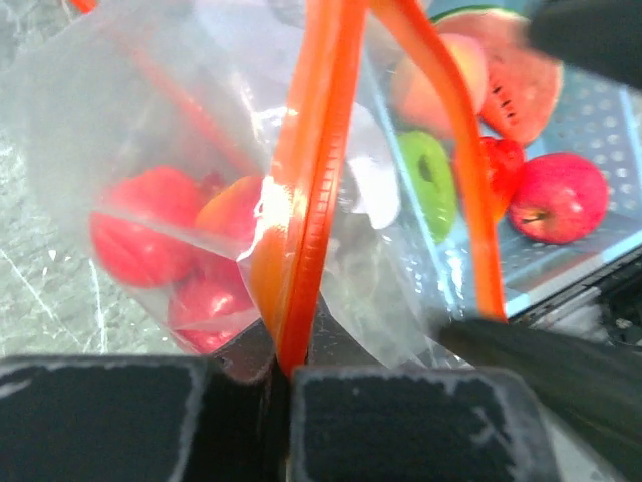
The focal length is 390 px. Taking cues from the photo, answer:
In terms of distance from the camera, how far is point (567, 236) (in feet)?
1.093

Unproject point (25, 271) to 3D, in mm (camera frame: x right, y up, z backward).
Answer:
(-213, -20, -281)

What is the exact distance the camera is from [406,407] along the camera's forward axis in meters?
0.033

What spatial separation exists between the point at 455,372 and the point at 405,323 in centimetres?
34.0

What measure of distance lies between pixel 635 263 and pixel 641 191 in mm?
139

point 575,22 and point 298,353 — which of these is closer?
point 298,353

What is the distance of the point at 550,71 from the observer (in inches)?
12.77

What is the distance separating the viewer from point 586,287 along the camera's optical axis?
1.395ft

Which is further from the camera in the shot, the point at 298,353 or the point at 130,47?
the point at 130,47

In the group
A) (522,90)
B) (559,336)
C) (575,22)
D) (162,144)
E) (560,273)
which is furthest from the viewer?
(522,90)

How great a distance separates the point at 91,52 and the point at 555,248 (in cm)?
40.7

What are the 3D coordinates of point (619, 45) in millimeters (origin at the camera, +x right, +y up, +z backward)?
(84, 56, -110)

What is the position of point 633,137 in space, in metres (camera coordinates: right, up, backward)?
(0.263, 0.090, -0.326)

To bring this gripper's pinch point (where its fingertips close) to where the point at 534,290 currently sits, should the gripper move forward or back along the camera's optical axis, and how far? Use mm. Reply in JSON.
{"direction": "forward", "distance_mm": 148}

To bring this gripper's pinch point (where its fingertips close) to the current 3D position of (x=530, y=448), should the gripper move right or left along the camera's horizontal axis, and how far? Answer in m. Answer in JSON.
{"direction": "right", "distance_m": 0.016}

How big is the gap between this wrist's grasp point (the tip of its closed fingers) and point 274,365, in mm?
74

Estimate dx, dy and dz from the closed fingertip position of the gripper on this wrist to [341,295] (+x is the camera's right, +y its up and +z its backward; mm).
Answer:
(18, -27, -196)

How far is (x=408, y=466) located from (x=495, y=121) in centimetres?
38.8

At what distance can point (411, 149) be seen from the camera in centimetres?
29.8

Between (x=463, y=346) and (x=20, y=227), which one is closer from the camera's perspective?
(x=463, y=346)

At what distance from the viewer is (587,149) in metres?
0.363

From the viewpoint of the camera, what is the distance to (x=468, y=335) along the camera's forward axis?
75 millimetres

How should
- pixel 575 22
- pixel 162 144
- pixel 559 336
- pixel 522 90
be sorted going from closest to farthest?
pixel 559 336
pixel 575 22
pixel 162 144
pixel 522 90

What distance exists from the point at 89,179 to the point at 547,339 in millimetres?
305

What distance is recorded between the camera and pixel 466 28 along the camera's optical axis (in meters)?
0.317

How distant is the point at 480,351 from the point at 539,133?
389 millimetres

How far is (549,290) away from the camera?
30.2cm
